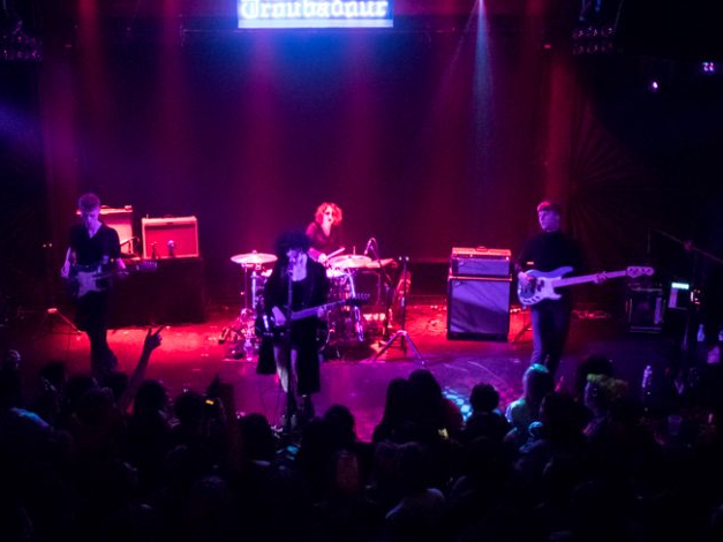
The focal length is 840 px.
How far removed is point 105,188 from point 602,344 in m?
6.87

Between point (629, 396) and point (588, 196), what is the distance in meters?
6.92

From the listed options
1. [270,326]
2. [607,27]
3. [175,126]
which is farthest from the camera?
[175,126]

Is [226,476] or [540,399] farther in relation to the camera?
[540,399]

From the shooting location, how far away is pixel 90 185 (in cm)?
1152

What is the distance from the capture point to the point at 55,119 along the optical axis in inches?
429

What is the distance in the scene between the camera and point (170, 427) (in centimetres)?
464

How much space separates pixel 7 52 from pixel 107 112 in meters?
1.90

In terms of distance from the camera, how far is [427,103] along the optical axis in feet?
38.0

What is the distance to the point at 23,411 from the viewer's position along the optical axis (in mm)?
4580

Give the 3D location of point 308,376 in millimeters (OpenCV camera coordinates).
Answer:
(-445, 884, 7039)

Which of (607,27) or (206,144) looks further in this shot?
(206,144)

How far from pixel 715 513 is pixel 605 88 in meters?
8.44

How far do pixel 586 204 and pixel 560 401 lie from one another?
7.34 m

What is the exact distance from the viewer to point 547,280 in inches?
300

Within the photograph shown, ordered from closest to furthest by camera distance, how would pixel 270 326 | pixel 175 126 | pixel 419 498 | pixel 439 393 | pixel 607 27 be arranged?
1. pixel 419 498
2. pixel 439 393
3. pixel 270 326
4. pixel 607 27
5. pixel 175 126

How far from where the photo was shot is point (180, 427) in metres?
4.48

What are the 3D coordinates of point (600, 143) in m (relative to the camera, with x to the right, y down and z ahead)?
(3.15, -1.69, 11.25)

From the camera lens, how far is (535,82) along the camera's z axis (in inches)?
448

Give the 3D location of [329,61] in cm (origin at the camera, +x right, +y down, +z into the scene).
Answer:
(-44, -285, 1146)

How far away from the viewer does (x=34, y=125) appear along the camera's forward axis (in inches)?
430

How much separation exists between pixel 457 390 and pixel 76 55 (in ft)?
22.3
